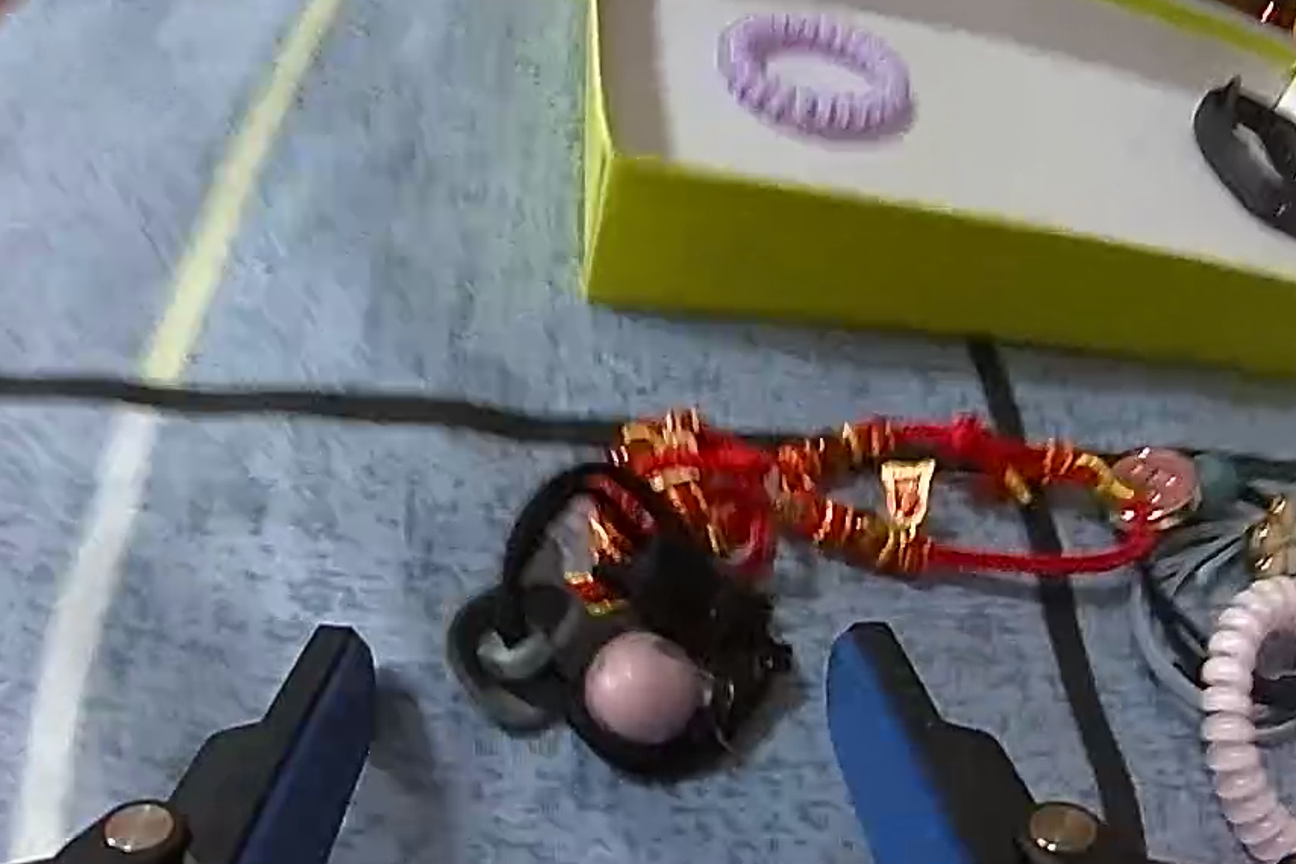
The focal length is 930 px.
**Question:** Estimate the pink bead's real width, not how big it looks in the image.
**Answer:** 0.6 in

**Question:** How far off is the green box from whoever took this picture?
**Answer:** 6.3 in

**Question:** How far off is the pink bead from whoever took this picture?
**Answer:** 4.3 in

